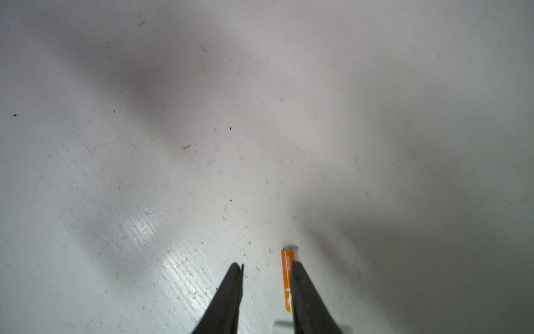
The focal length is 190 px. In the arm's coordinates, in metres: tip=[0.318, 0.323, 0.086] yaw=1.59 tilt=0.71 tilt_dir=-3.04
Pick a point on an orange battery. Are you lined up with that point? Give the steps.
Orange battery: pixel (288, 251)
Spot straight below the gripper: (269, 246)
Offset right in the image ≈ 0.016 m
Offset up in the image ≈ -0.003 m
Image right, in the arm's axes = (cos(yaw), sin(yaw)) = (cos(1.59), sin(1.59)) = (-0.019, 1.000)
Image up, in the arm's axes = (-sin(yaw), cos(yaw)) = (-1.000, -0.019)
Move = offset right × image right + offset up × image up = 0.016 × (-0.019, 1.000) + (-0.003) × (-1.000, -0.019) = (0.003, 0.016) m
Target = tip + move = (0.318, 0.323) + (0.003, 0.016) = (0.321, 0.339) m
Length of the move = √(0.003² + 0.016²) = 0.016 m
Lined up (within 0.02 m)? 0.016 < 0.02, so yes
